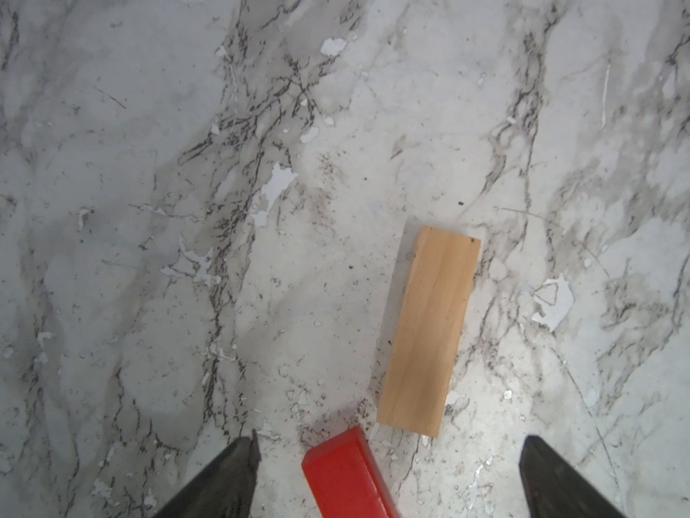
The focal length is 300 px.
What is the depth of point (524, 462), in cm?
9.1
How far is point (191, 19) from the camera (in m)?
0.16
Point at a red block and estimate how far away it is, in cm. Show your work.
Pixel: (346, 481)
Edges: (320, 510), (384, 483)
Size in pixels = √((384 − 320)² + (510 − 483)²) = 69 px
Physical size ≈ 3.2 cm
Distance from the camera = focal length × physical size ÷ size in pixels = 300 × 3.2 ÷ 69 = 13.9 cm
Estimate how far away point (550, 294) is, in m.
0.16
